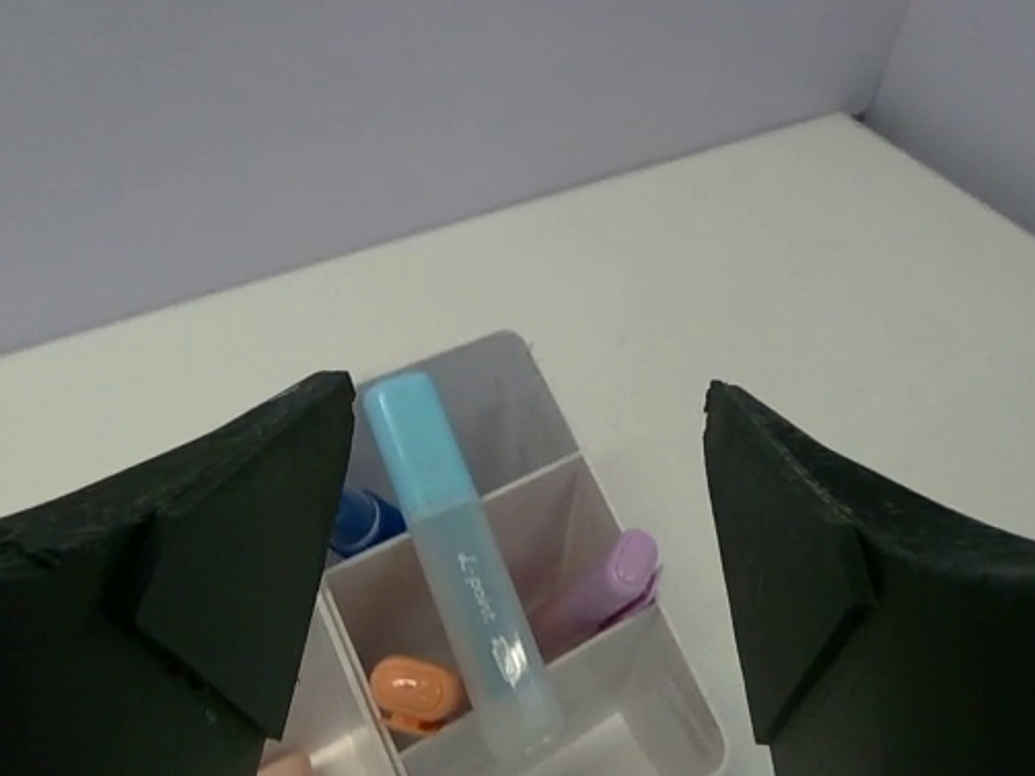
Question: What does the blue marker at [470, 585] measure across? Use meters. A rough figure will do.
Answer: 0.02

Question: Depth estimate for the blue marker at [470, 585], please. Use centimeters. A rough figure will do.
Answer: 24

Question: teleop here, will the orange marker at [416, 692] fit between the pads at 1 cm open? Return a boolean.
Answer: false

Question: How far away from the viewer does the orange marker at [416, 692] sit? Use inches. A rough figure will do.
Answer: 8

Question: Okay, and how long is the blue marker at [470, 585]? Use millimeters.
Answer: 117

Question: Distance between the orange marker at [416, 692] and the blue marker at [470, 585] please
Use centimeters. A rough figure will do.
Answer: 3

